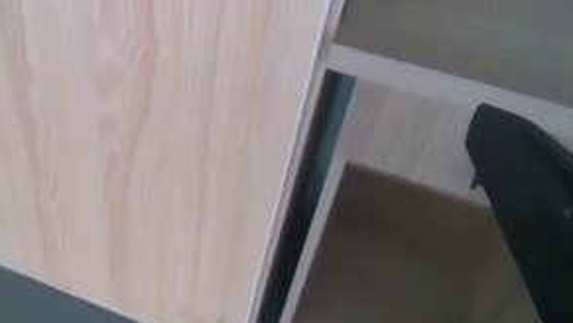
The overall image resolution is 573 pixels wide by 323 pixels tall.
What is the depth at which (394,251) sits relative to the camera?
112.0 centimetres

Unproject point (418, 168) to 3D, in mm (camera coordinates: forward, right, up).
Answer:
(649, 119, -8)

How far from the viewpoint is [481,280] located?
1071mm

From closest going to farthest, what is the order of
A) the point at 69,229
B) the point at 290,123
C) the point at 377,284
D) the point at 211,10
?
the point at 211,10, the point at 290,123, the point at 69,229, the point at 377,284

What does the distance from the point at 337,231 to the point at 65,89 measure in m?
0.581

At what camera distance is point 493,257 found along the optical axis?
3.458ft

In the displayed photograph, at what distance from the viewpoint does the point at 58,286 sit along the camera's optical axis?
3.313ft

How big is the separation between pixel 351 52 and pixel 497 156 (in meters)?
0.442

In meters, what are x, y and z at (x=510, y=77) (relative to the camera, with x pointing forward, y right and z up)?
(0.569, 0.175, 0.067)

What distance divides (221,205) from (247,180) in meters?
0.062

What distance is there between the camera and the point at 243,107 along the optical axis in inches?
24.98

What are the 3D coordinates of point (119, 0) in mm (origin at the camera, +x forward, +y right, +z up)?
(578, -154, 147)

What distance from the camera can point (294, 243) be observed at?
88.1 centimetres

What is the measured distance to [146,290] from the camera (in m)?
0.933

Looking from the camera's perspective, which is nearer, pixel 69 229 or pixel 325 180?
pixel 325 180

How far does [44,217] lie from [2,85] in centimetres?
24.4

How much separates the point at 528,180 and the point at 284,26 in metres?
0.457

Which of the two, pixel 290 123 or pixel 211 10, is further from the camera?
pixel 290 123

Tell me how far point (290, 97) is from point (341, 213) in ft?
1.846

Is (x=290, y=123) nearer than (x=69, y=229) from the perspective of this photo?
Yes

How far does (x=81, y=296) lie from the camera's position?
100.7 cm

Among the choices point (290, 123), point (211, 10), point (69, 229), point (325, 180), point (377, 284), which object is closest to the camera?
point (211, 10)

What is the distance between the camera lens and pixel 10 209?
89.0 cm
